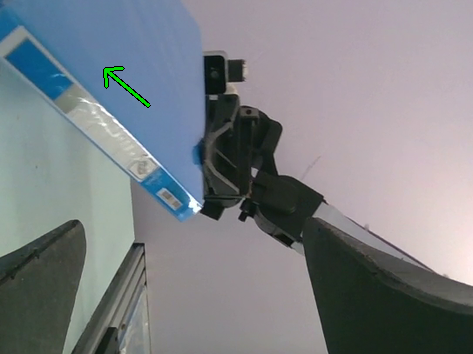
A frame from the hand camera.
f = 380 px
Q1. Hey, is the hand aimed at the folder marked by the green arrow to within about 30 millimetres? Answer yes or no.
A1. no

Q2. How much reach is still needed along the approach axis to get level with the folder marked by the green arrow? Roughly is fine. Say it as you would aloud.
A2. ninety millimetres

